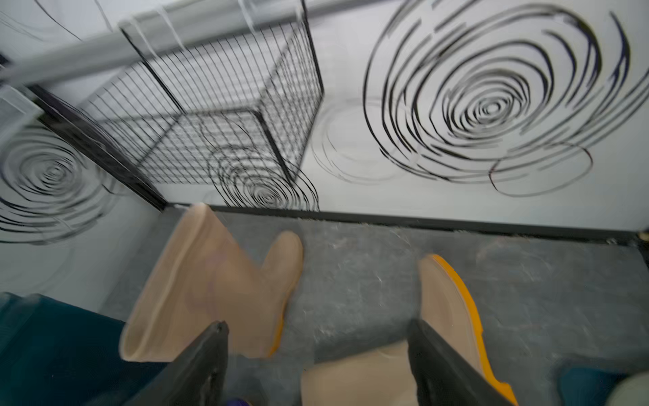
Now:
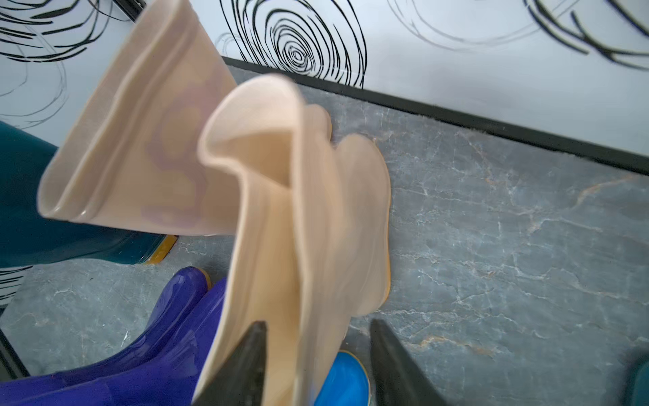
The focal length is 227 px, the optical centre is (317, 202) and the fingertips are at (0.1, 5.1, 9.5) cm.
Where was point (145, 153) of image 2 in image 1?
[186, 304]
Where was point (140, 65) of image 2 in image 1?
[186, 251]
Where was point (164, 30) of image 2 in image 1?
[197, 229]
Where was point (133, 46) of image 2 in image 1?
[179, 241]
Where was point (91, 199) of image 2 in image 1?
[156, 343]
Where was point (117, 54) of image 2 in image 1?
[169, 246]
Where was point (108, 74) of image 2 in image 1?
[165, 260]
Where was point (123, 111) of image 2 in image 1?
[177, 282]
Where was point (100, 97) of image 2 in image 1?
[162, 277]
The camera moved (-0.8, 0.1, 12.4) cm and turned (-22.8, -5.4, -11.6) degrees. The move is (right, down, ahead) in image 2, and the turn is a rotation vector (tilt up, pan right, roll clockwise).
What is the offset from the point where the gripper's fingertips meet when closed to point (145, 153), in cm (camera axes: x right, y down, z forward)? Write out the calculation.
Match in image 1: (186, 304)
Lens distortion: small
Without the rotation = (186, 304) rotated by (22.8, 5.4, 11.6) degrees = (214, 183)
Disparity in x = 214 - 145 = 69 px
Pixels from centre = 214 - 317 = -103 px
Depth = (focal length × move right - pixels from centre × move ahead) / disparity = (227 × (-0.8) - (-103) × 12.4) / 69 = (-181.6 - (-1277.2)) / 69 = 1095.6 / 69 = 15.9 cm
Right of the camera ≈ -12.1 cm
Down from the camera ≈ -3.2 cm
From the fingertips = (right, down, depth) - fingertips = (-12.1, -3.2, 15.9) - (0.1, 5.1, 9.5) = (-12.2, -8.3, 6.4) cm
If I closed now, would that point be between the fingertips? no
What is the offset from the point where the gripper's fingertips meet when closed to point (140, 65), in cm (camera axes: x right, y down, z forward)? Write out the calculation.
Match in image 1: (186, 251)
Lens distortion: small
Without the rotation = (186, 251) rotated by (22.8, 5.4, 11.6) degrees = (214, 135)
Disparity in x = 214 - 140 = 74 px
Pixels from centre = 214 - 317 = -103 px
Depth = (focal length × move right - pixels from centre × move ahead) / disparity = (227 × (-0.8) - (-103) × 12.4) / 74 = (-181.6 - (-1277.2)) / 74 = 1095.6 / 74 = 14.8 cm
Right of the camera ≈ -11.6 cm
Down from the camera ≈ -8.3 cm
From the fingertips = (right, down, depth) - fingertips = (-11.6, -8.3, 14.8) - (0.1, 5.1, 9.5) = (-11.7, -13.4, 5.3) cm
If I closed now, would that point be between the fingertips? no
